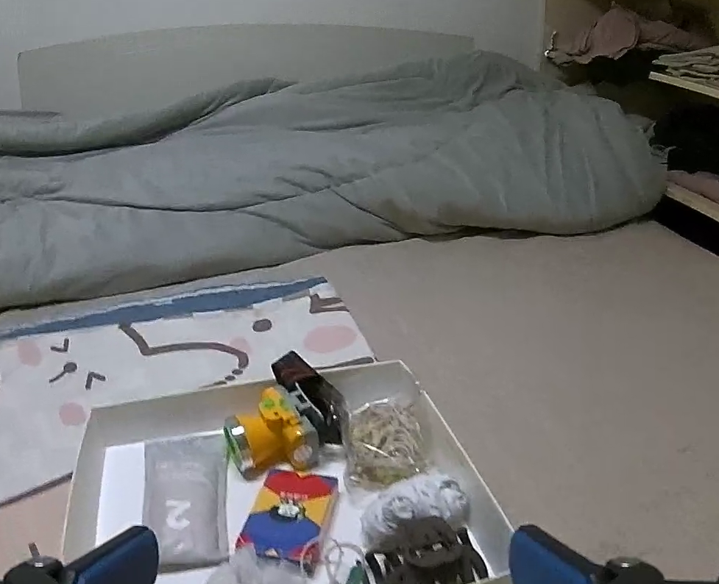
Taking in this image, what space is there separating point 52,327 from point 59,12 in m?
0.900

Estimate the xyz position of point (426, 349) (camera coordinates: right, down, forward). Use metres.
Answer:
(0.083, 0.071, 0.678)

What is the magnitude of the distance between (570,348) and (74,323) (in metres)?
0.662

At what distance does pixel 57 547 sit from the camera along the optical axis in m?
0.365

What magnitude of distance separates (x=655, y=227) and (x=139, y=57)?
4.126 ft

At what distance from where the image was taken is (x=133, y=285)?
81.1cm

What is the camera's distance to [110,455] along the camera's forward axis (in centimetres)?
47.4

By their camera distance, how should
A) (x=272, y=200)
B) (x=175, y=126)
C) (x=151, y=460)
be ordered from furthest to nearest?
(x=175, y=126), (x=272, y=200), (x=151, y=460)

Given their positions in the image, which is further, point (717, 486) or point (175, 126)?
point (175, 126)

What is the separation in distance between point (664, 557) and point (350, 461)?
298mm

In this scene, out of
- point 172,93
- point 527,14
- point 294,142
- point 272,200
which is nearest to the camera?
point 272,200

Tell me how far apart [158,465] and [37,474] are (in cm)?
13.8

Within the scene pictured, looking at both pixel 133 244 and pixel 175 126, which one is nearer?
pixel 133 244

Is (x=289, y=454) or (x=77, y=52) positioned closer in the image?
(x=289, y=454)

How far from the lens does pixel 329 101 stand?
1.141 meters

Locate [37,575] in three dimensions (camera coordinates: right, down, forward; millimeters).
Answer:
(-52, 43, 67)

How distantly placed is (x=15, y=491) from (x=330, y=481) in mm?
304

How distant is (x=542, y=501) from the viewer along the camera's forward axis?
45.3 cm

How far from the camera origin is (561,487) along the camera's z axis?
46.8 centimetres

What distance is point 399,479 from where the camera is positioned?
44.1 centimetres

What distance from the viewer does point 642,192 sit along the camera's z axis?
43.24 inches

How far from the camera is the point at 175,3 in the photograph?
1149 mm

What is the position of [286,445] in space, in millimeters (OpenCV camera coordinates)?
(-63, 131, 456)
